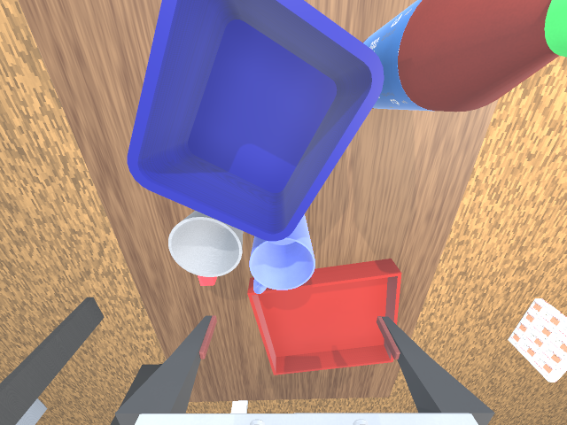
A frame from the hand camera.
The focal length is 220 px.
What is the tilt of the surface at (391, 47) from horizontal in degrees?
90°
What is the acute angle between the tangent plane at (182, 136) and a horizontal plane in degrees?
90°
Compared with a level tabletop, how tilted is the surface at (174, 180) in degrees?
90°
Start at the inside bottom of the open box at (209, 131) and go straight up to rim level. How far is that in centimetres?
10.2 centimetres
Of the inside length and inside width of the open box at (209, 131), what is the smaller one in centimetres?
12.8 centimetres
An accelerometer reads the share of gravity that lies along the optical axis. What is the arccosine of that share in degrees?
26°
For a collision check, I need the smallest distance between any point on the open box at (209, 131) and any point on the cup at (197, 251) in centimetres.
1.3 centimetres
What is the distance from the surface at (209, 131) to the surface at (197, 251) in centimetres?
14.3 centimetres
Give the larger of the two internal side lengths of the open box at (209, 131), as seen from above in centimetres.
14.5 centimetres
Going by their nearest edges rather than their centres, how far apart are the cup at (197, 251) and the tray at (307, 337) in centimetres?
9.2 centimetres
